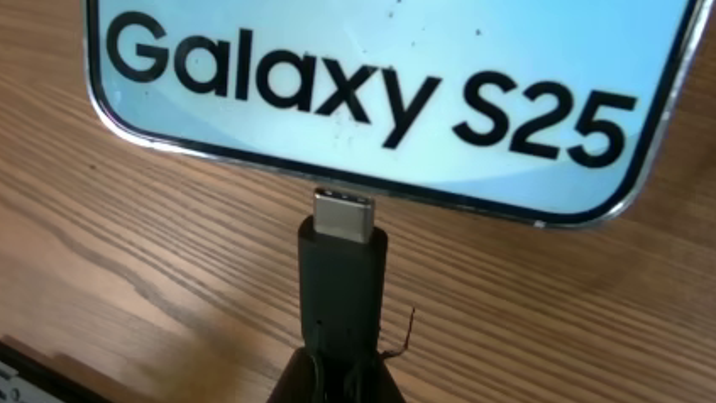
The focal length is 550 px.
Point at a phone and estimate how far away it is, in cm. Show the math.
Location: (402, 31)
Opposite edges: (87, 47), (694, 47)
Apparent size = 694 − 87 = 607 px
Actual size ≈ 7.1 cm
Depth = focal length × actual size / apparent size = 550 × 7.1 / 607 = 6.4 cm
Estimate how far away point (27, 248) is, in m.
0.46
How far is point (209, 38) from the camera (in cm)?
6.7
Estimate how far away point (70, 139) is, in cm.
42.7
